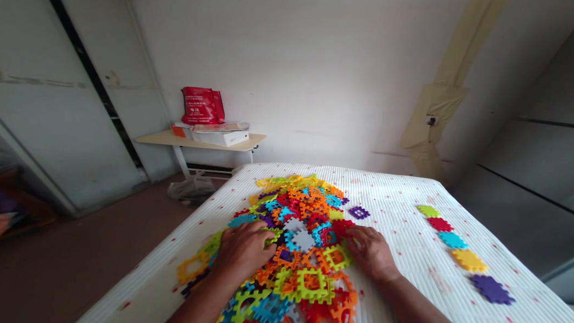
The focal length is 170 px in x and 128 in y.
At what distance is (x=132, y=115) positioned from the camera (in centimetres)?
147.9

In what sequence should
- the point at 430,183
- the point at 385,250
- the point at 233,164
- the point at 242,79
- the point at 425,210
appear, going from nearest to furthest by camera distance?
the point at 385,250
the point at 425,210
the point at 430,183
the point at 242,79
the point at 233,164

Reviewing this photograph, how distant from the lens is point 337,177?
68.4cm

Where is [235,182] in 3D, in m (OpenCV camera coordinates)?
(-0.177, 0.100, 0.670)

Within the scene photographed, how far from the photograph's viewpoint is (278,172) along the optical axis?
0.73m

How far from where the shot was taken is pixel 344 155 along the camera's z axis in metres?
1.34

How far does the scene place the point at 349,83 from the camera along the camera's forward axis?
1.00 m

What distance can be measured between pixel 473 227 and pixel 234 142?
4.329ft

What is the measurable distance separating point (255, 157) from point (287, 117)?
538 mm

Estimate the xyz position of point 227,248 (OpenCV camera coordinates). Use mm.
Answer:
(-98, 198, 333)

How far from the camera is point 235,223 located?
1.493ft

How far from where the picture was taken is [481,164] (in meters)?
0.79

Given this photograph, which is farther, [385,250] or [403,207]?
[403,207]

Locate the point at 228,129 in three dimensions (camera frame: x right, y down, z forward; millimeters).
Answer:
(-423, -323, 1375)

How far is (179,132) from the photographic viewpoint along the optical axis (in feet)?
4.82

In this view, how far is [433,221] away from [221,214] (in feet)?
2.01

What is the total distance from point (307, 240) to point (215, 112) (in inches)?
54.24

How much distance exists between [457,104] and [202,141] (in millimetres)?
1757

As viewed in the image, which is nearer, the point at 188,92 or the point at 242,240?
the point at 242,240

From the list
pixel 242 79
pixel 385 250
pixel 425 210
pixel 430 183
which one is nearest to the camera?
pixel 385 250

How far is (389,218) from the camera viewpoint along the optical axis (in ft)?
1.53

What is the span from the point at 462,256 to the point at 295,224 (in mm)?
394

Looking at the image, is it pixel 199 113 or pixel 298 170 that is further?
pixel 199 113
